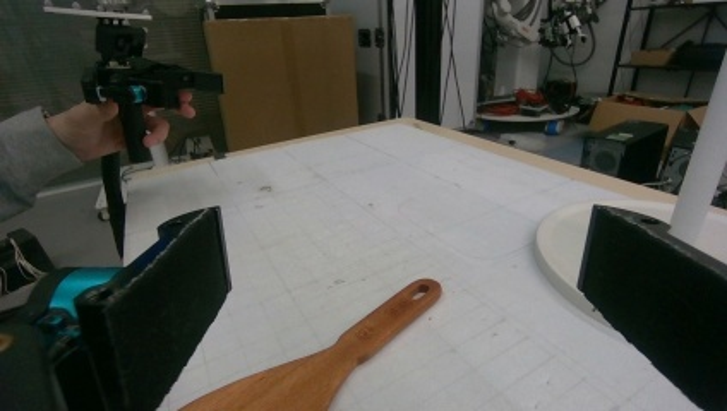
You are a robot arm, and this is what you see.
Q: Does the handle at [378, 329] have a width larger than 2.1 inches?
A: no
Q: Need to know the nearer one: the wooden spatula at [299, 386] or the handle at [378, 329].
A: the wooden spatula
